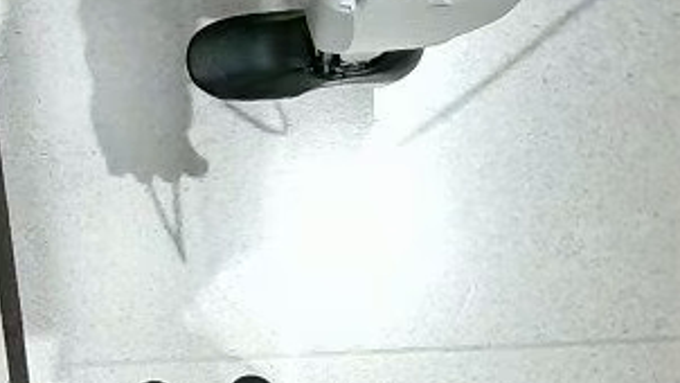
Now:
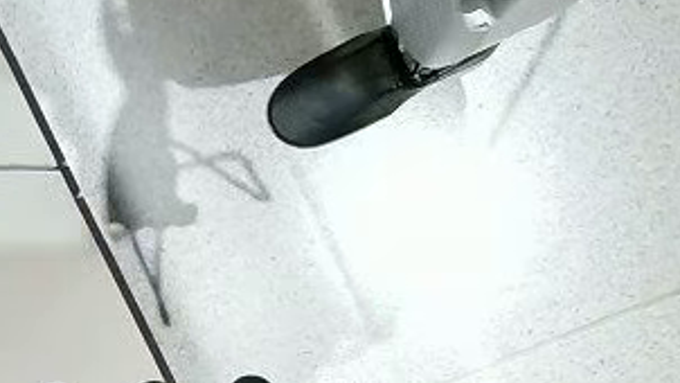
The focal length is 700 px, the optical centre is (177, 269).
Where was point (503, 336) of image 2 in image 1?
[317, 335]
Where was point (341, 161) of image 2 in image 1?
[238, 124]
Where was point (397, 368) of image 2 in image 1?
[217, 332]
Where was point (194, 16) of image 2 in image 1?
out of view
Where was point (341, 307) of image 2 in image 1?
[189, 259]
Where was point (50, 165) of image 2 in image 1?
out of view
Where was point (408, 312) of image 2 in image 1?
[246, 285]
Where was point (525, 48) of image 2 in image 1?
[435, 84]
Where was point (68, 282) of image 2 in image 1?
out of view
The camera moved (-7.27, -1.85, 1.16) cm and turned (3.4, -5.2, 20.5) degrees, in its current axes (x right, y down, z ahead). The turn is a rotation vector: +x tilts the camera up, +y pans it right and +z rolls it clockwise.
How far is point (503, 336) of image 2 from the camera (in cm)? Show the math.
Same point in image 1: (317, 335)
Lens distortion: too large to triangulate
Depth by eye ≈ 59.5 cm
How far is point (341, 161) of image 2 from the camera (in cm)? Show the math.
Same point in image 1: (238, 124)
Lens distortion: small
Without the rotation = (238, 124) rotated by (-3.4, 5.2, -20.5) degrees = (253, 142)
Parallax in x = 253 − 341 = -88 px
Pixels from centre = 253 − 177 = 76 px
Depth = (focal length × move right − pixels from centre × move ahead) / parallax = (700 × (-7.27) − 76 × 1.16) / (-88) = (-5089 − 88.16) / (-88) = -5177.16 / (-88) = 58.8 cm
